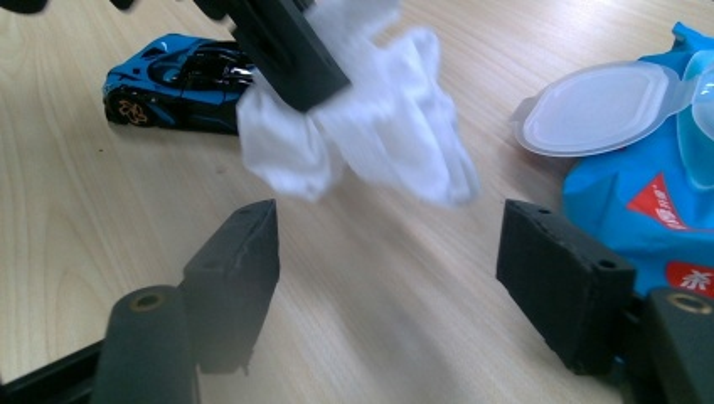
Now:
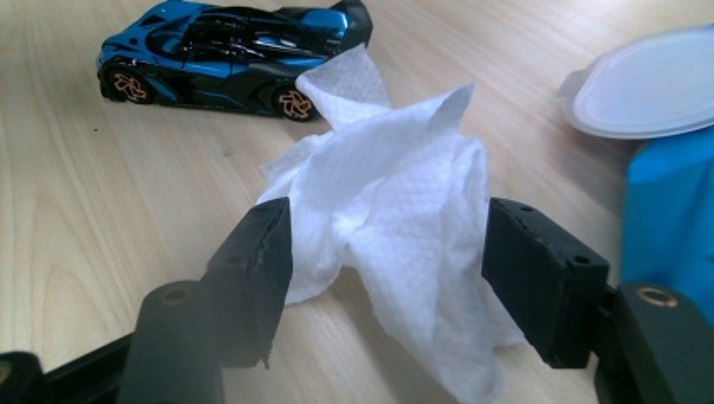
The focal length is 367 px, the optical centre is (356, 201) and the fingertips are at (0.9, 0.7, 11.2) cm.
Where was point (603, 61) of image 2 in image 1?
[550, 90]
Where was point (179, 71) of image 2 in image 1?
[178, 98]
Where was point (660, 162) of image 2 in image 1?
[589, 176]
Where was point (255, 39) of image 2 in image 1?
[246, 70]
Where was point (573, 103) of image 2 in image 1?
[523, 126]
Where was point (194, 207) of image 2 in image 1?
[190, 218]
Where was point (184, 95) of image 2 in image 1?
[182, 119]
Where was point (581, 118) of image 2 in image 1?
[528, 139]
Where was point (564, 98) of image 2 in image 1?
[517, 122]
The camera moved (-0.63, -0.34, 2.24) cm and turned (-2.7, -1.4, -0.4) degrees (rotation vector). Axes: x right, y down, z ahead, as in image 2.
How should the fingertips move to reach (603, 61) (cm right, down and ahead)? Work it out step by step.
Same point in image 1: (550, 90)
Lens distortion: small
Without the rotation = (550, 90) rotated by (2.7, 1.4, 0.4) degrees = (566, 71)
Shift in x = 566 - 603 = -37 px
Pixels from centre = 566 - 356 = 210 px
Depth = (focal length * move right - pixels from centre * move ahead) / shift = (367 * (-0.63) - 210 * 2.24) / (-37) = (-231.21 - 470.4) / (-37) = -701.61 / (-37) = 19.0 cm
Right of the camera: about 13.0 cm
Down from the camera: about -7.3 cm
From the fingertips = (right, down, depth) - fingertips = (13.0, -7.3, 19.0) - (0.9, 0.7, 11.2) = (12.1, -8.0, 7.8) cm
If I closed now, would that point be between the fingertips? no
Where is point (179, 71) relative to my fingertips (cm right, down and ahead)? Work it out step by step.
Same point in image 1: (178, 98)
Lens distortion: small
Without the rotation = (178, 98) rotated by (2.7, 1.4, 0.4) degrees = (187, 79)
Shift in x = 187 - 179 = 8 px, too small to triangulate
Depth by eye: about 17.8 cm
Right of the camera = (x - centre x) * depth / focal length = (179 - 356) * 17.8 / 367 = -8.6 cm
Down from the camera = (y - centre y) * depth / focal length = (71 - 201) * 17.8 / 367 = -6.3 cm
From the fingertips = (right, down, depth) - fingertips = (-8.6, -6.3, 17.8) - (0.9, 0.7, 11.2) = (-9.5, -7.0, 6.6) cm
If I closed now, would that point be between the fingertips? no
